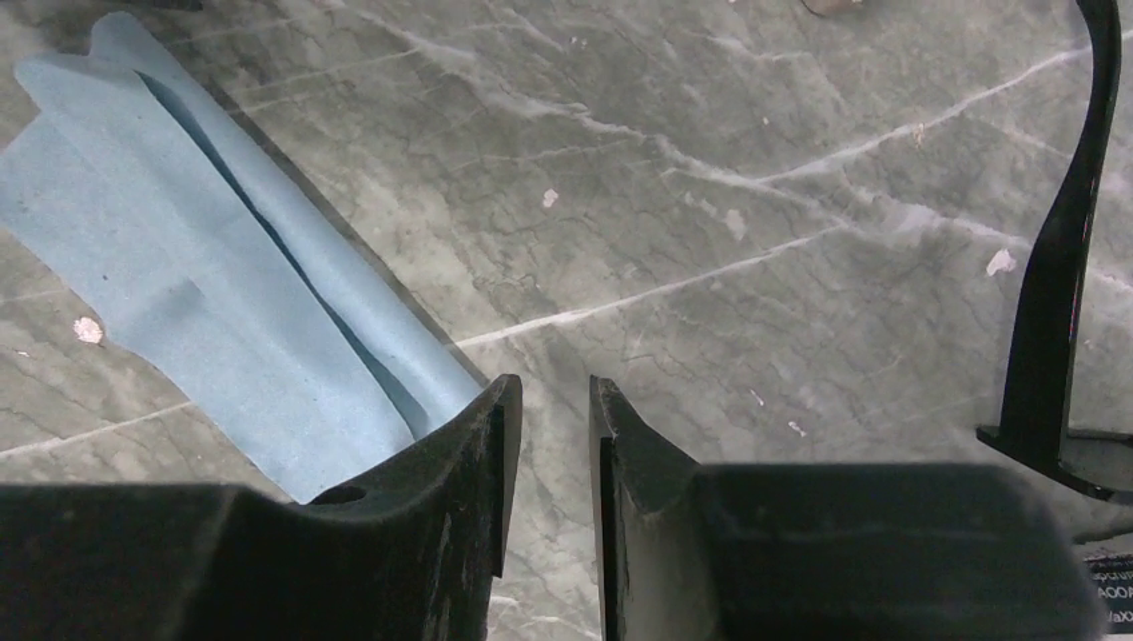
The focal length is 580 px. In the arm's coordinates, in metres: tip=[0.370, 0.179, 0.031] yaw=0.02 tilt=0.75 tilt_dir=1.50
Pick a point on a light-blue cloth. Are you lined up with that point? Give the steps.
Light-blue cloth: pixel (151, 203)
Going straight down, the gripper lands at: (551, 372)
Error right in the image ≈ -0.106 m
Error up in the image ≈ 0.049 m
Image right, in the arm's axes = (cos(yaw), sin(yaw)) = (cos(0.02), sin(0.02)) = (1.000, 0.020)
Image up, in the arm's axes = (-sin(yaw), cos(yaw)) = (-0.020, 1.000)
Move = error right * image right + error up * image up = -0.106 * (1.000, 0.020) + 0.049 * (-0.020, 1.000) = (-0.107, 0.047) m
Target = tip + move = (0.370, 0.179) + (-0.107, 0.047) = (0.263, 0.226) m
Distance to move = sqrt((-0.107)^2 + 0.047^2) = 0.117 m
Lined up (within 0.02 m)? 0.117 >= 0.02, so no
